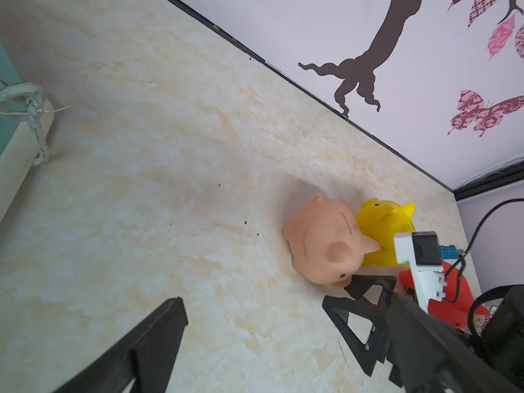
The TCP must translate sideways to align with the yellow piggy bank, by 16.5 centimeters to the right.
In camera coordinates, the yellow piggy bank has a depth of 37.1 centimeters.
